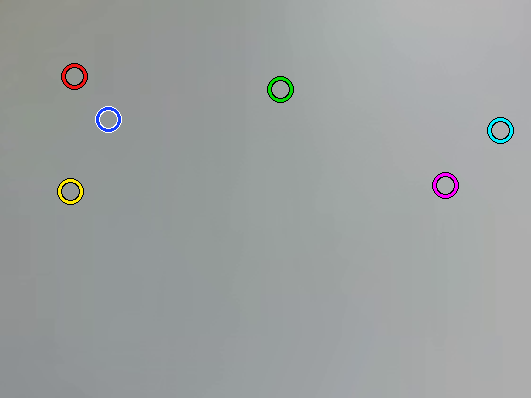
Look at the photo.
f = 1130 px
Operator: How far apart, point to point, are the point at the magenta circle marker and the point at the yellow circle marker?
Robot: 13.9 centimeters
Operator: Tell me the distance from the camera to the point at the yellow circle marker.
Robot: 42.4 centimeters
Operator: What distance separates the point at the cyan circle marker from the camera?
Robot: 43.2 centimeters
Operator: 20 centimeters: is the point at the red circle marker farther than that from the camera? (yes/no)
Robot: yes
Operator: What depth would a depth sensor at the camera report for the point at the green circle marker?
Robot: 44.7 centimeters
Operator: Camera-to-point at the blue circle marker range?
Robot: 44.1 centimeters
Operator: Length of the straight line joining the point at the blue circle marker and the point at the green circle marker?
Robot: 6.8 centimeters
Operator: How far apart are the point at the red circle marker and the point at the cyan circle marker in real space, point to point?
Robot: 16.8 centimeters
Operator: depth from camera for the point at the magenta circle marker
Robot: 42.0 centimeters
